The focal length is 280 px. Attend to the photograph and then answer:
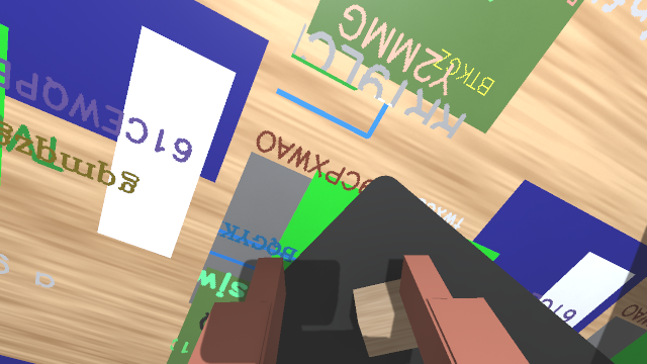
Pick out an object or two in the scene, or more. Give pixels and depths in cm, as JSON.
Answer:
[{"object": "block", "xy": [383, 319], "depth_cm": 14.7}]

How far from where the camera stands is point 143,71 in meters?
0.12

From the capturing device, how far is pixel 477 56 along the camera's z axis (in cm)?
11.8

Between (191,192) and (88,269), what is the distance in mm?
83

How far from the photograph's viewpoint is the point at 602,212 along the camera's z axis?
15.1cm

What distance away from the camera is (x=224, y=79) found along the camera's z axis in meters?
0.12

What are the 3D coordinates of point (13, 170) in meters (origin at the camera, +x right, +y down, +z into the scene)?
(-0.151, -0.006, 0.134)

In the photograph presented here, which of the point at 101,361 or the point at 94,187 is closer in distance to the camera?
the point at 94,187

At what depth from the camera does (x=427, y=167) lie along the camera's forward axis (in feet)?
0.45

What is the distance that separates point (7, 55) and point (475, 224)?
23.1 centimetres

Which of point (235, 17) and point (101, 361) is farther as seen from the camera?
point (101, 361)

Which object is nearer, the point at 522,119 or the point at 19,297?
the point at 522,119

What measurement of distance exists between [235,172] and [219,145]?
0.01m

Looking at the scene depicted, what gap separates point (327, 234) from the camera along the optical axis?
0.500 ft

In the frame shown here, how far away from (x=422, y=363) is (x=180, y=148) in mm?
212

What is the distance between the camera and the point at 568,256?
0.533 ft

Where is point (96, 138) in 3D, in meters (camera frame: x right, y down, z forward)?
(-0.106, -0.021, 0.129)

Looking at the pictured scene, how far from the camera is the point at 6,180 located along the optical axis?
0.14 metres
